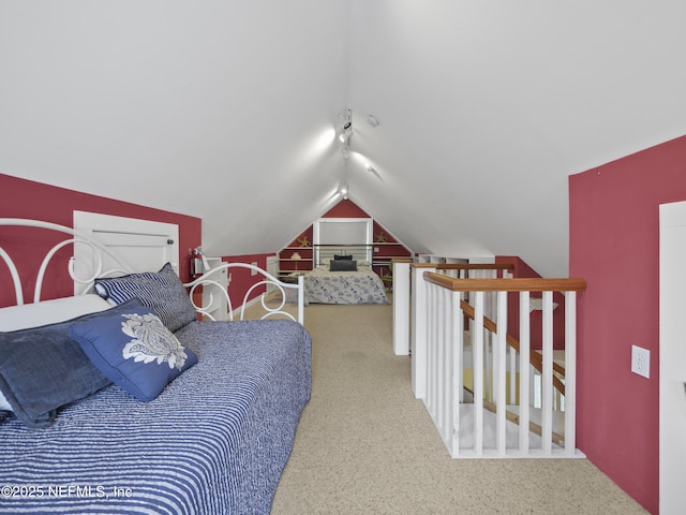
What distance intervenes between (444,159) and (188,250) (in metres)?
2.35

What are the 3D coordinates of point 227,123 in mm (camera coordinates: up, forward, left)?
(884, 2135, 764)

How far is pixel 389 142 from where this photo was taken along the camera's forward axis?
295 centimetres

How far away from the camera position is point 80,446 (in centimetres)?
79

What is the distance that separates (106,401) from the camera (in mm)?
1034

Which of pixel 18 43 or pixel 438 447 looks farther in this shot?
pixel 438 447

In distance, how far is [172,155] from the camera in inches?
78.9

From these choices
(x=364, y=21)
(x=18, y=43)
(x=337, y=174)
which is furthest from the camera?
(x=337, y=174)

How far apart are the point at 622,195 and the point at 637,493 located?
120 centimetres

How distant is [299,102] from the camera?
2.52 m

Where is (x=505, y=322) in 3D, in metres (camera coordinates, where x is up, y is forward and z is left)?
(-0.33, 1.65, -0.83)

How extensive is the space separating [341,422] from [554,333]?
269 cm

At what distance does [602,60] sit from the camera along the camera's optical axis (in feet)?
3.48

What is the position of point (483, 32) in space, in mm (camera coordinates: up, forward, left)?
(929, 1332, -583)

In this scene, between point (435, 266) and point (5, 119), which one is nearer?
point (5, 119)

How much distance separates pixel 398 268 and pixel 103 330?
2.29 m

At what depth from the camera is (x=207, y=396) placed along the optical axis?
1072 millimetres

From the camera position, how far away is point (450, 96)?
1783mm

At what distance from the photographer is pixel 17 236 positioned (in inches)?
56.0

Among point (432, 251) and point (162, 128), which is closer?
point (162, 128)

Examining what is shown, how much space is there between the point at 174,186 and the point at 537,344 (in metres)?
3.78

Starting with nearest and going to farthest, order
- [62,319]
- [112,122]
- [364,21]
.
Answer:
1. [62,319]
2. [112,122]
3. [364,21]

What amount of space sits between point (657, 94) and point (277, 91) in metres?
1.97
